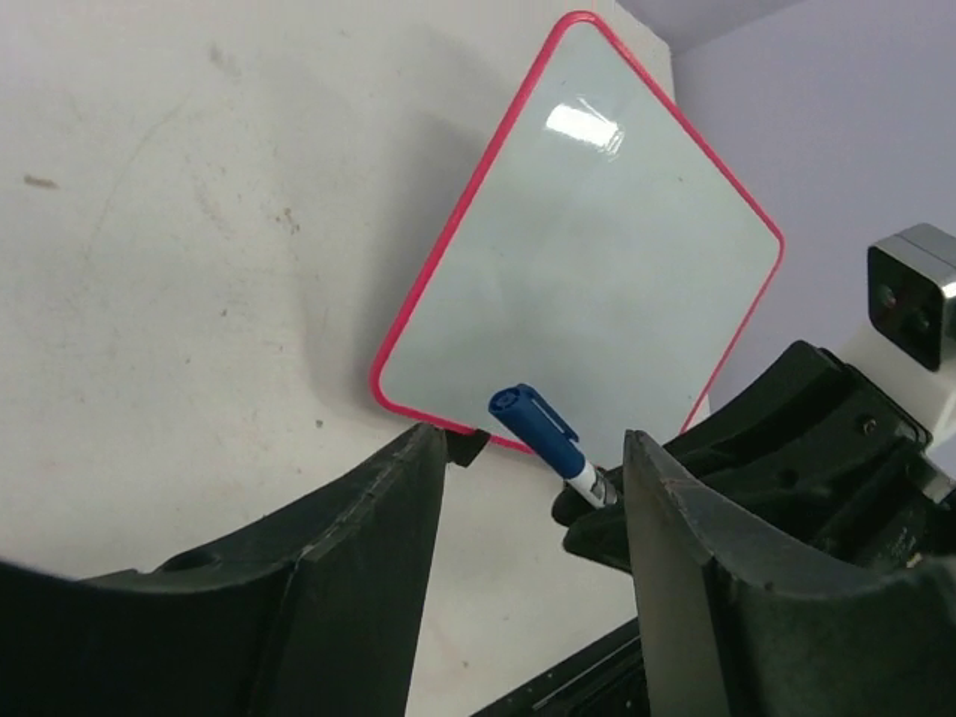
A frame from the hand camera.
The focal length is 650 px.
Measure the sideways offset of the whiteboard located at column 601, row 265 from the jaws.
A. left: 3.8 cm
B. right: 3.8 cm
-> B.
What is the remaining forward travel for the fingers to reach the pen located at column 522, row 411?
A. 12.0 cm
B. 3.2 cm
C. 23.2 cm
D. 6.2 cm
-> B.
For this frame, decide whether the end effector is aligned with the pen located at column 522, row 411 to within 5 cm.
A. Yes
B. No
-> A.
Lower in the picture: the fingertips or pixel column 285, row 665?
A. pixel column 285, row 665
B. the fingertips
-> A.
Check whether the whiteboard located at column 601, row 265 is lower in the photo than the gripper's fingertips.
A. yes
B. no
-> B.
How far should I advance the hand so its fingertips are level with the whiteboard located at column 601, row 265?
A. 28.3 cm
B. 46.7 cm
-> A.
